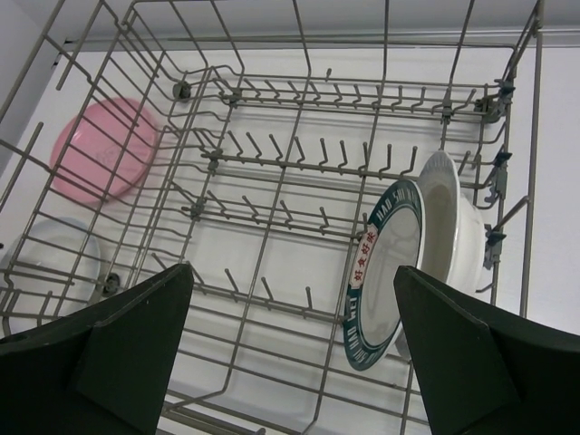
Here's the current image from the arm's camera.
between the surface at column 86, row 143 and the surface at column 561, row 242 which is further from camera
surface at column 86, row 143

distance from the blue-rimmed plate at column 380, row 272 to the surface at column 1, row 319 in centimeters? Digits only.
43.4

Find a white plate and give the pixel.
column 449, row 227

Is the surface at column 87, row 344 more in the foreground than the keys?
No keys visible.

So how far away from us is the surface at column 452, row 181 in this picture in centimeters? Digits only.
26.0

